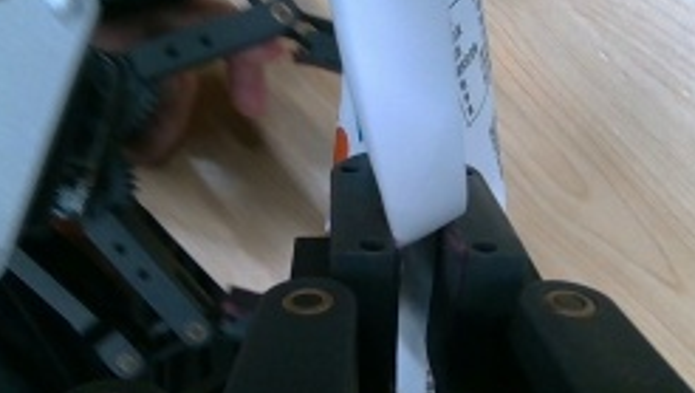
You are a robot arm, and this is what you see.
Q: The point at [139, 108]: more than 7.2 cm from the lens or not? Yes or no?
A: Yes.
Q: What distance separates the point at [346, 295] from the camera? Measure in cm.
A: Approx. 7.5 cm.
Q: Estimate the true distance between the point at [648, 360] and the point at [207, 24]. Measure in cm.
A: Approx. 14.5 cm.
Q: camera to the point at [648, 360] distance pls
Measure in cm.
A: Approx. 6.3 cm.
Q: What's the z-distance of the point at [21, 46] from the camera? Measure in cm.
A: Approx. 12.7 cm.
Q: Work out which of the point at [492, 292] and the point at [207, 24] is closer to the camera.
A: The point at [492, 292].
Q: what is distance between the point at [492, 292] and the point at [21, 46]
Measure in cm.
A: Approx. 10.8 cm.
